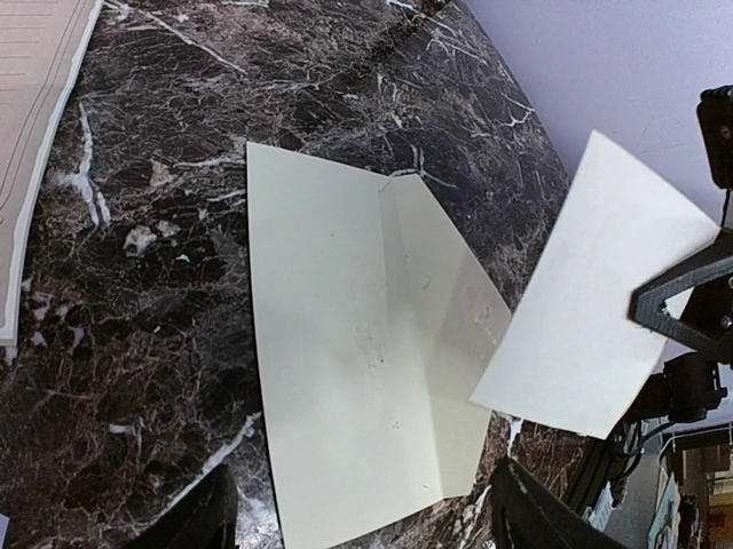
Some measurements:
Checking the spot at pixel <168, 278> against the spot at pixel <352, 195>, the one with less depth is the spot at pixel <168, 278>.
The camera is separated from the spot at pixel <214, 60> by 0.210 meters.
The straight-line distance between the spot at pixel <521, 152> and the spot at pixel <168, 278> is 0.441 meters.
